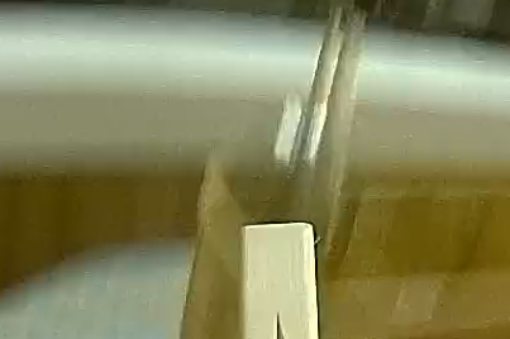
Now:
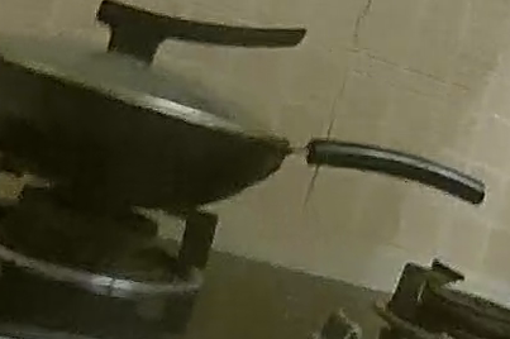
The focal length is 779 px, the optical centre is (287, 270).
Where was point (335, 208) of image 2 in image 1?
out of view
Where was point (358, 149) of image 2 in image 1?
out of view
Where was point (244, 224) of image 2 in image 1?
out of view
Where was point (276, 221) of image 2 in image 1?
out of view
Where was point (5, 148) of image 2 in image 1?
out of view
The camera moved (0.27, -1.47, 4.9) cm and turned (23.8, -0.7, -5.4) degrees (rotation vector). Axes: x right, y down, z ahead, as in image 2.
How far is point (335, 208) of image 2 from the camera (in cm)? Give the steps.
In image 1: out of view, so can't triangulate
Depth ~ 104.7 cm
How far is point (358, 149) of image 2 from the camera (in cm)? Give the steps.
In image 1: out of view, so can't triangulate
Depth ~ 70.2 cm
